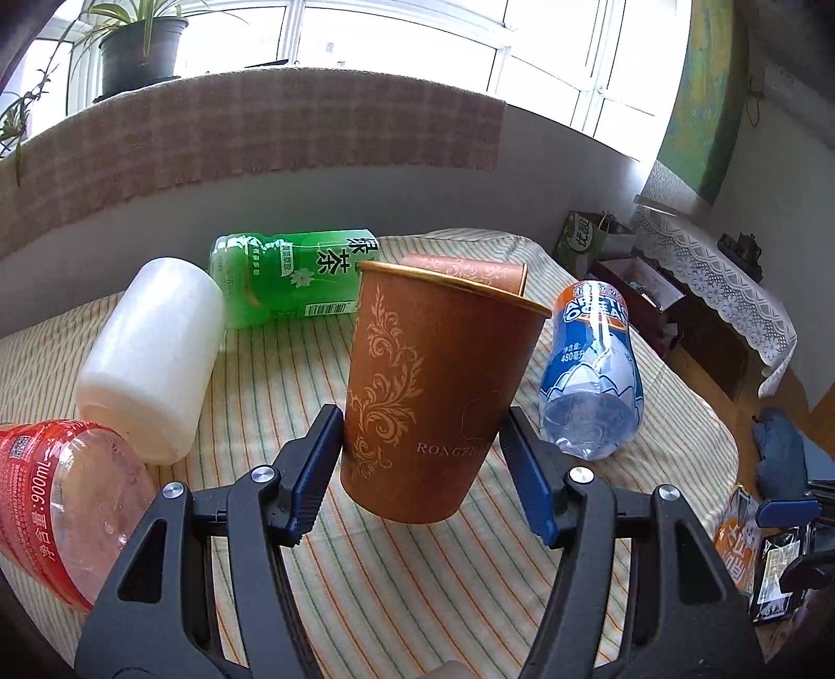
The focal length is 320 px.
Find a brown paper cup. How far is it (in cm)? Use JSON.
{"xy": [433, 387], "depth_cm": 8.7}
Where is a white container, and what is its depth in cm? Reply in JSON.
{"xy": [152, 355], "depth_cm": 10.3}
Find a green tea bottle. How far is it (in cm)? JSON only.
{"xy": [293, 277], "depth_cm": 18.8}
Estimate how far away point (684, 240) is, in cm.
69.8
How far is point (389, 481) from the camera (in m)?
0.096
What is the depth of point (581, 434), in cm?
15.3
